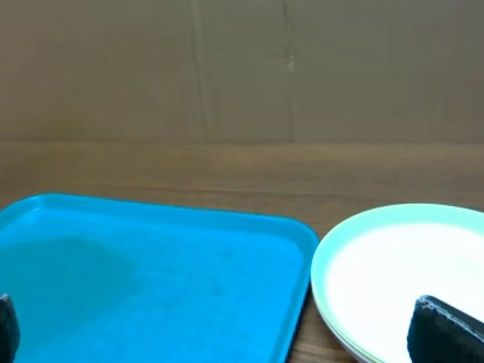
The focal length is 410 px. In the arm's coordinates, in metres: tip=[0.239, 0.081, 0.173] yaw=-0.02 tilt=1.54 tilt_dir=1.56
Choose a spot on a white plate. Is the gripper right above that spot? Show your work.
White plate: at (407, 251)
Where the gripper would land: below the picture
Gap right in the picture ≈ 0.147 m
Gap up in the picture ≈ 0.221 m
Picture right, in the arm's axes = (cos(yaw), sin(yaw)) = (cos(-0.02), sin(-0.02)) = (1.000, -0.020)
Picture up, in the arm's axes = (-sin(yaw), cos(yaw)) = (0.020, 1.000)
Move = gap right * picture right + gap up * picture up = 0.147 * (1.000, -0.020) + 0.221 * (0.020, 1.000) = (0.151, 0.218) m
Goal = tip + move = (0.239, 0.081) + (0.151, 0.218) = (0.390, 0.299) m
Distance to move = sqrt(0.151^2 + 0.218^2) = 0.265 m
Lined up (within 0.02 m)? 0.265 >= 0.02, so no
